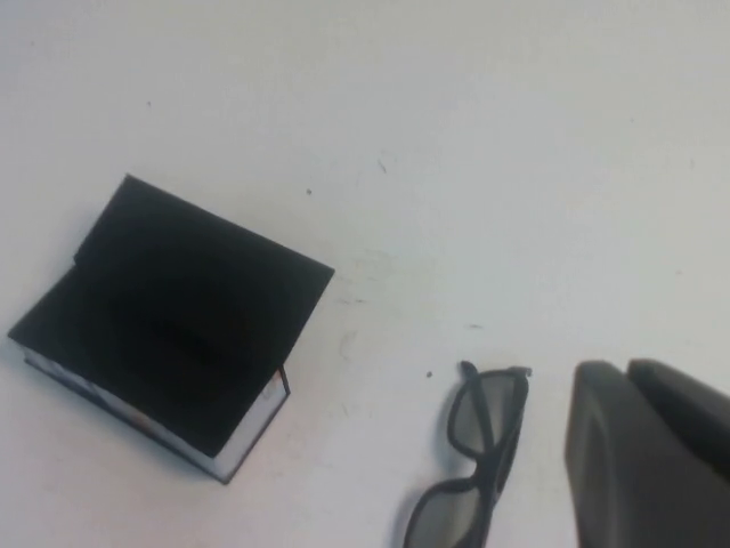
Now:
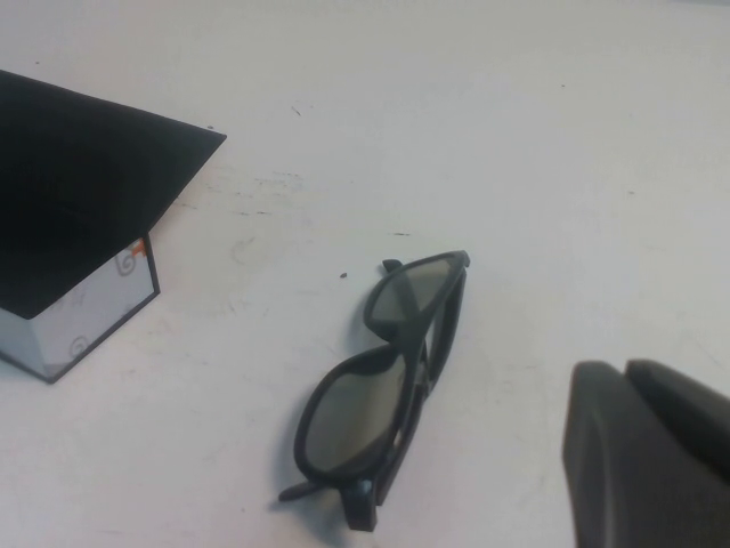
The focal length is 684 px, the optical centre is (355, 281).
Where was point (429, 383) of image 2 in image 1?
[497, 493]
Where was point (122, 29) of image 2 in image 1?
[216, 54]
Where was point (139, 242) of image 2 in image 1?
[276, 372]
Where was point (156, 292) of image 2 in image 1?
[288, 393]
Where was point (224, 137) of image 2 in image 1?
[333, 271]
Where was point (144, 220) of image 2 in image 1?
[279, 359]
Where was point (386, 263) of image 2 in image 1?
[463, 363]
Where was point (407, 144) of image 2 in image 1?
[482, 211]
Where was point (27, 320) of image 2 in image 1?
[213, 458]
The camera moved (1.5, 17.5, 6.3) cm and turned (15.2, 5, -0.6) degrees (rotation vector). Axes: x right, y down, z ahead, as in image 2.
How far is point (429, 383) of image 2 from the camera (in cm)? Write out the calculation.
Same point in image 1: (497, 493)
Lens distortion: small
Without the rotation = (497, 493) rotated by (-15.2, -5, 0.6) degrees = (446, 712)
Disparity in y = 712 - 383 = 329 px
Pixels from centre = 712 - 281 = 431 px
Depth = (focal length * move down - pixels from centre * move ahead) / disparity = (684 * 17.5 - 431 * 6.3) / 329 = (11970 - 2715.3) / 329 = 9254.7 / 329 = 28.1 cm
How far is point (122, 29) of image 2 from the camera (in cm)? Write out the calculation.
Same point in image 1: (216, 54)
Lens distortion: small
Without the rotation = (216, 54) rotated by (-15.2, -5, 0.6) degrees = (162, 239)
Disparity in y = 239 - 29 = 210 px
Pixels from centre = 239 - 281 = -42 px
Depth = (focal length * move down - pixels from centre * move ahead) / disparity = (684 * 17.5 - (-42) * 6.3) / 210 = (11970 - (-264.6)) / 210 = 12234.6 / 210 = 58.3 cm
